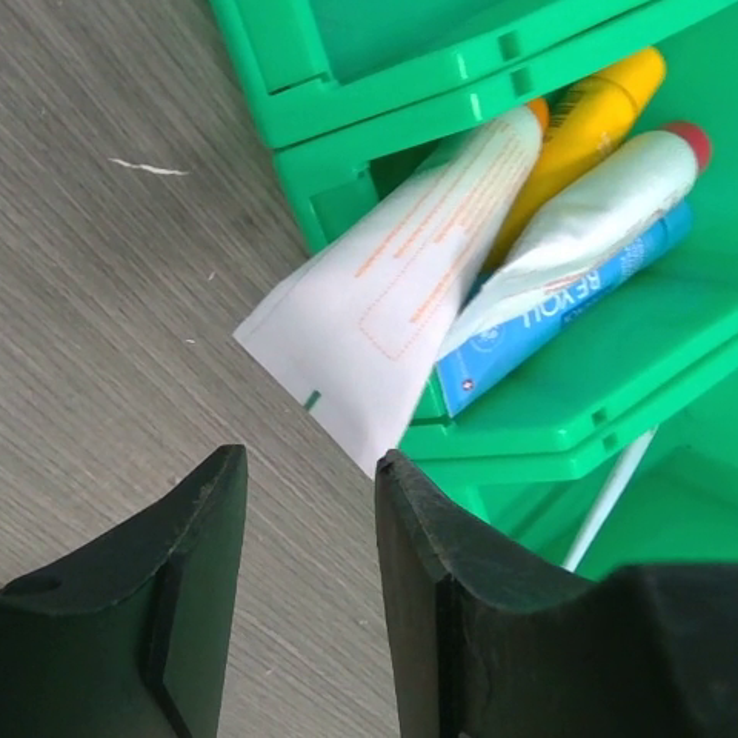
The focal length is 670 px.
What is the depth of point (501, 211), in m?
0.211
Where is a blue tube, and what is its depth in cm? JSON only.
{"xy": [497, 349], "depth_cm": 24.2}
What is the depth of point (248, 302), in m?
0.247
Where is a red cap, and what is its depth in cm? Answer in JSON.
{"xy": [683, 126], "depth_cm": 25.9}
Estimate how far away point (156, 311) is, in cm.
23.5
